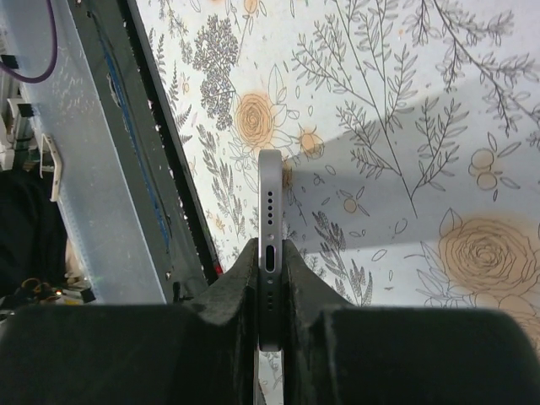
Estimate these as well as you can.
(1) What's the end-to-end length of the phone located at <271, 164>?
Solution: 2.5 inches.
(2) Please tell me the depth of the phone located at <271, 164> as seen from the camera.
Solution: 4.2 inches.
